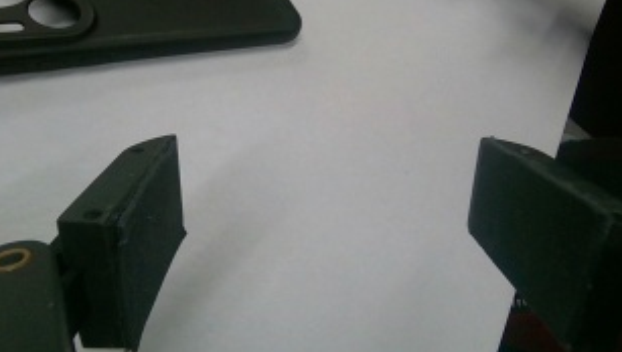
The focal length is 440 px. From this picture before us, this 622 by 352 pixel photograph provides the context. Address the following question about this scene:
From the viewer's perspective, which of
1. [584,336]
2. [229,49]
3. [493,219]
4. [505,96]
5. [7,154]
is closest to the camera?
[584,336]

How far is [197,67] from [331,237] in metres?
0.09

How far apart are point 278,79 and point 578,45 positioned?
0.30 meters

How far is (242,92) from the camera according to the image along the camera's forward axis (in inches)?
7.53

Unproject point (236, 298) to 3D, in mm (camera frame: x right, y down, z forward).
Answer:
(-25, 40, 146)

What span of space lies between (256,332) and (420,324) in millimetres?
66

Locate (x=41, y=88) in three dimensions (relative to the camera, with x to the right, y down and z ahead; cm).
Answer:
(-9.7, -3.2, 15.1)

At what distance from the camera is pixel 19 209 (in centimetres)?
12.9

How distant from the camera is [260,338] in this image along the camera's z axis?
0.14 m

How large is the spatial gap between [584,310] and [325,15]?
0.21 meters

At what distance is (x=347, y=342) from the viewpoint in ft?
0.51

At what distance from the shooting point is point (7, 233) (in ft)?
0.41

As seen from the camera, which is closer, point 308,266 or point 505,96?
point 308,266

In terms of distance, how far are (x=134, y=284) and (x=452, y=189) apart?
0.581ft

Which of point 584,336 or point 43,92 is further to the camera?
point 43,92

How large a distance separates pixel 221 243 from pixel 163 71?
7.8 centimetres

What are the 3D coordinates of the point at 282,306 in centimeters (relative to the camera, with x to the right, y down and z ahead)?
(-1.0, 4.4, 15.1)

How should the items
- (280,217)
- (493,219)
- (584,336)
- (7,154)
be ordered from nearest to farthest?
(584,336) → (493,219) → (7,154) → (280,217)

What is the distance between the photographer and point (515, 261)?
0.09 meters

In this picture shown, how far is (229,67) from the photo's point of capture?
0.641ft

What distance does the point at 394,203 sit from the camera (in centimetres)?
19.7

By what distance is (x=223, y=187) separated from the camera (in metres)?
0.16
